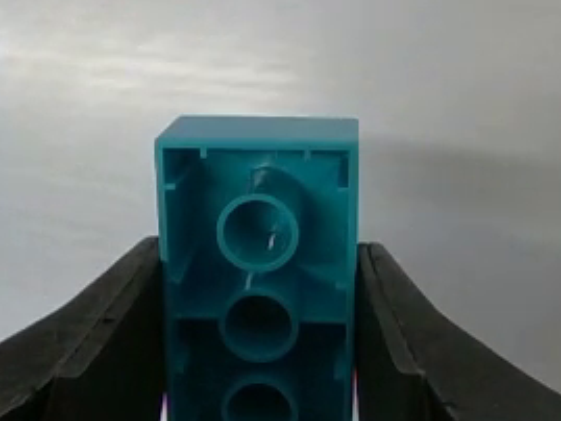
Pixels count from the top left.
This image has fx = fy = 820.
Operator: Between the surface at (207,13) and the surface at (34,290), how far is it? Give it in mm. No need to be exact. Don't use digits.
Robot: One hundred three millimetres
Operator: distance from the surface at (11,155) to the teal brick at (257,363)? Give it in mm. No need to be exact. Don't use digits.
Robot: One hundred fifty-three millimetres
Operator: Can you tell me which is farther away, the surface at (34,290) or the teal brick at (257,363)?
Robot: The surface at (34,290)
